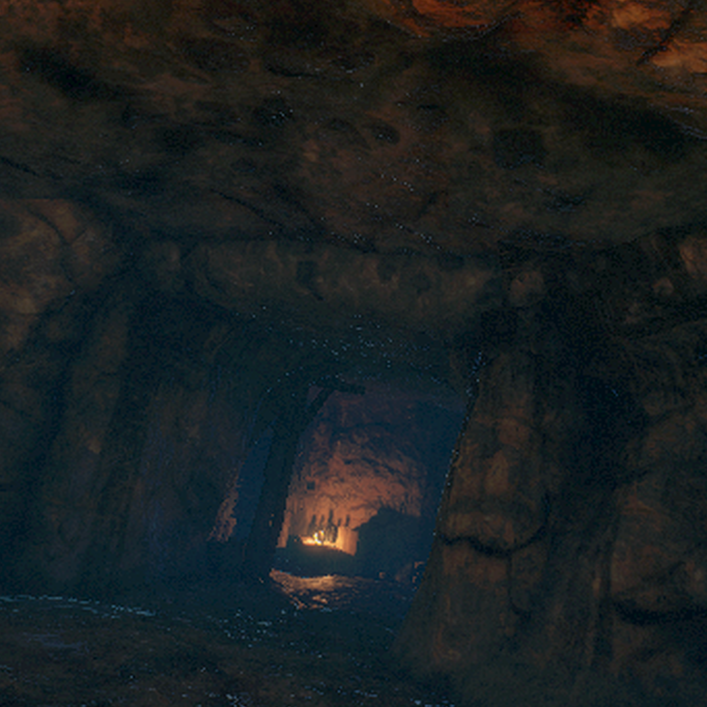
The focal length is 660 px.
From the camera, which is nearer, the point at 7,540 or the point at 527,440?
the point at 527,440

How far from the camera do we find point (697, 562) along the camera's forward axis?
690cm

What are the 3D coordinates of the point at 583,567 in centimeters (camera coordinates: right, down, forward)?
(259, 234, 749)

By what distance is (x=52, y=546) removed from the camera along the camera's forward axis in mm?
9922

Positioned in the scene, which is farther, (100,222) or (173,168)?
(100,222)

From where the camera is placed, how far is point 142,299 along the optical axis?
34.7ft

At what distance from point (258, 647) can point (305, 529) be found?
10.8m

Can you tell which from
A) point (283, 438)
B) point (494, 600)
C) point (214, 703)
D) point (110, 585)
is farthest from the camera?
point (283, 438)

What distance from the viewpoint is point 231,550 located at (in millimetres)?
13850

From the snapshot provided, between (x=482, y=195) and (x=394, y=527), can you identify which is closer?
(x=482, y=195)

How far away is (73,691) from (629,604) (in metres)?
5.38

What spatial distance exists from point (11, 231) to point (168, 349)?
3.05m

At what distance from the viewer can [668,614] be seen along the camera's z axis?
23.1 feet

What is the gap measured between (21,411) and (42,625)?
12.9 ft

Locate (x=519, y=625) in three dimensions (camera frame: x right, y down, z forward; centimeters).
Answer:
(188, 298, 760)

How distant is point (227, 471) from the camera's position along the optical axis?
13.1m

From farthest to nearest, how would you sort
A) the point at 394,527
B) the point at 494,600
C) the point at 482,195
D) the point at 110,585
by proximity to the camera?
the point at 394,527 → the point at 110,585 → the point at 494,600 → the point at 482,195

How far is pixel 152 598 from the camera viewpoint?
10.0 meters

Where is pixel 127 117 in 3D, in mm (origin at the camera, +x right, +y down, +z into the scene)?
(-2123, -2264, 6257)

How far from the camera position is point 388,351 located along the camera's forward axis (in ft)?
39.6

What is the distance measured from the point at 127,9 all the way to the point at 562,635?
7.20 m

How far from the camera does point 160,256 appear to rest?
10.4m

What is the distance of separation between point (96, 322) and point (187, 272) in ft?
5.28
